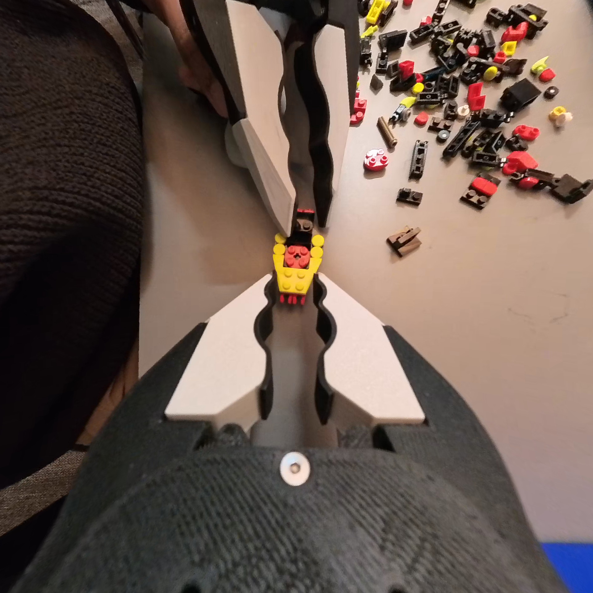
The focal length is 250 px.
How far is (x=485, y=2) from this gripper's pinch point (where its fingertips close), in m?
0.28

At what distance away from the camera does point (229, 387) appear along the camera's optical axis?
2.77 inches

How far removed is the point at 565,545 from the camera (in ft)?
0.42

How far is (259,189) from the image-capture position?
142mm

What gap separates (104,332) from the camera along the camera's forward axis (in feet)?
0.58

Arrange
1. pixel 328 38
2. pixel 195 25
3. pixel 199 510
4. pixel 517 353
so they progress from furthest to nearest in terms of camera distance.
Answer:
pixel 517 353 → pixel 328 38 → pixel 195 25 → pixel 199 510

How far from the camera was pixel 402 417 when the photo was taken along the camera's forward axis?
0.207ft

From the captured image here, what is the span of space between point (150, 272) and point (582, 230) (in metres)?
0.29

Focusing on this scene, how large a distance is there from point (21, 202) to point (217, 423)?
0.14m

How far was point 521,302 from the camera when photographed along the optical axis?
156 millimetres

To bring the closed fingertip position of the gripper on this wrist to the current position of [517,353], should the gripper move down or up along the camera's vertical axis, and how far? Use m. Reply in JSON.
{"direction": "down", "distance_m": 0.049}

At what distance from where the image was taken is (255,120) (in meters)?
0.12

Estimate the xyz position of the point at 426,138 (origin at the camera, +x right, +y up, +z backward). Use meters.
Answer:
(0.096, 0.116, -0.184)

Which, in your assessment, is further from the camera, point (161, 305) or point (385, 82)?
point (385, 82)

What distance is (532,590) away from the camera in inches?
1.44

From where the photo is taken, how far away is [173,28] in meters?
0.13

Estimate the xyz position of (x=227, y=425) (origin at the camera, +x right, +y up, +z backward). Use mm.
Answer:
(-17, -31, -60)

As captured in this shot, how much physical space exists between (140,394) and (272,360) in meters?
0.10

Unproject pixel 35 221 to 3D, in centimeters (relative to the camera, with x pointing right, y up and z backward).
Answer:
(-12.6, 3.6, -12.0)

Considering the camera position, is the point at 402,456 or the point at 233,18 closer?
the point at 402,456

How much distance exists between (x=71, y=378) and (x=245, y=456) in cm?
19.3

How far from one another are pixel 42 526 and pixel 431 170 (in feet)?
1.40

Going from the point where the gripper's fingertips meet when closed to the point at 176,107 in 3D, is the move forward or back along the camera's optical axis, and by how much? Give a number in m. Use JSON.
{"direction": "forward", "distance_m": 0.052}

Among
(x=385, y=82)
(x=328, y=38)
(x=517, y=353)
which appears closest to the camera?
(x=328, y=38)

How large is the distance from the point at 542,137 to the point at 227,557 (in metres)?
0.28

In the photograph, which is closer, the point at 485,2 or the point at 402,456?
the point at 402,456

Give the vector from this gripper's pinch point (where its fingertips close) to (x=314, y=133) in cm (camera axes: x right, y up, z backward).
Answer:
(1.1, 8.3, 0.3)
